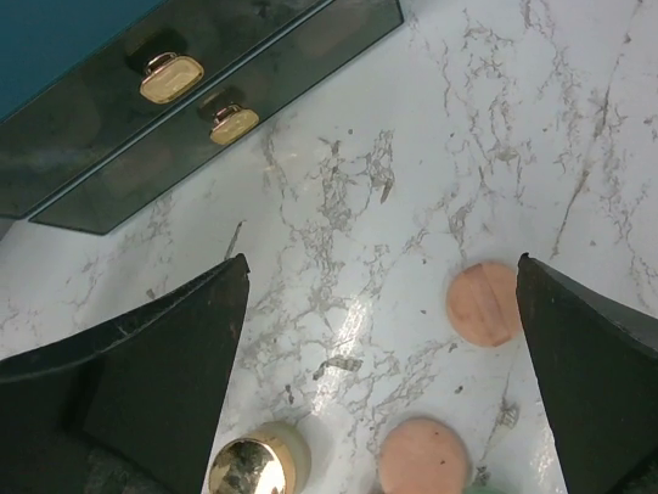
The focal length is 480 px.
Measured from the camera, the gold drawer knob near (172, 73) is 29.0 centimetres away.
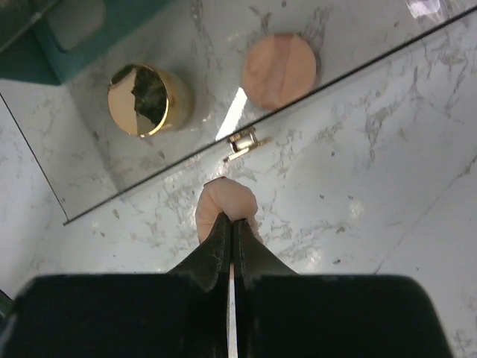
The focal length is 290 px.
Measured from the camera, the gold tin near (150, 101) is 22.1 centimetres away.
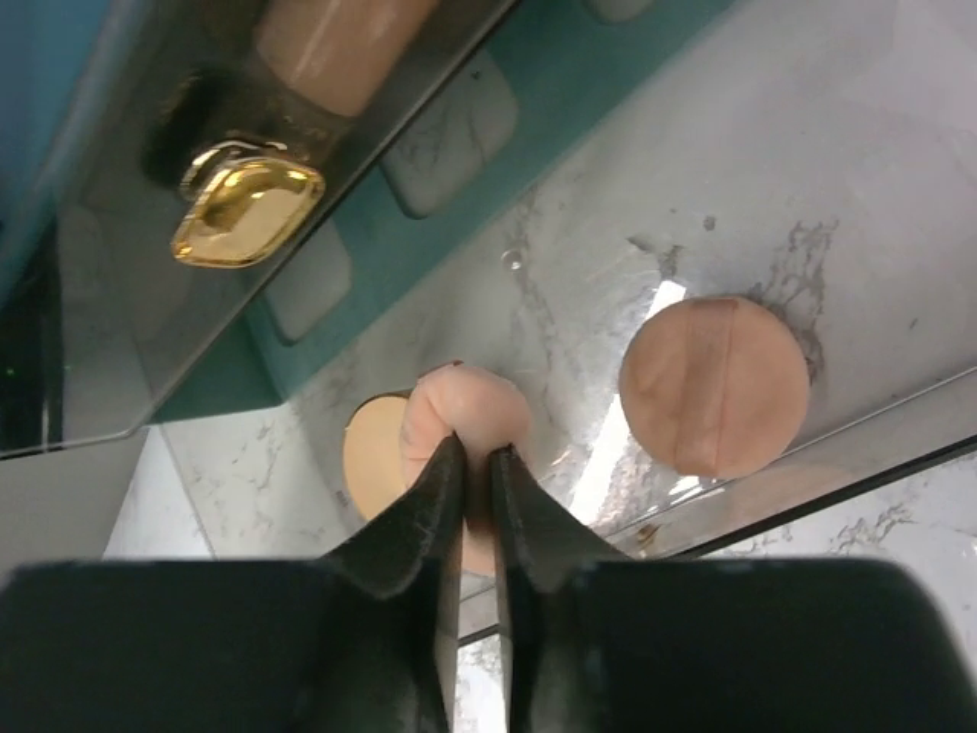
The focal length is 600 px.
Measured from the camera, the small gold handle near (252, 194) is 13.5 centimetres away.
